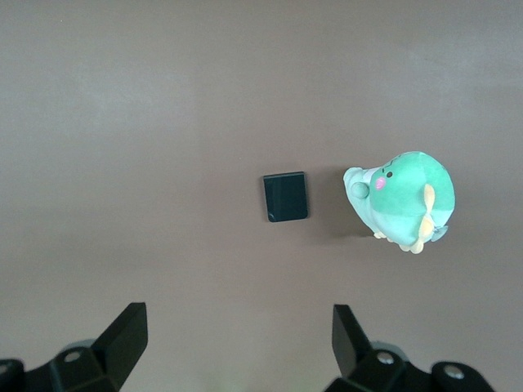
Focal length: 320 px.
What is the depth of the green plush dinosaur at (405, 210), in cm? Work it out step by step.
Real size ~ 12.5 cm
Edge pixels: (391, 160), (417, 253)
Size in pixels = sqrt((417 - 391)**2 + (253 - 160)**2) = 97 px
Distance from the camera = focal length * real size / size in pixels = 320 * 12.5 / 97 = 41.2 cm
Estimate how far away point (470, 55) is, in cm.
50.9
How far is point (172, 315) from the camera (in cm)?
62.3
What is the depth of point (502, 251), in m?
0.573
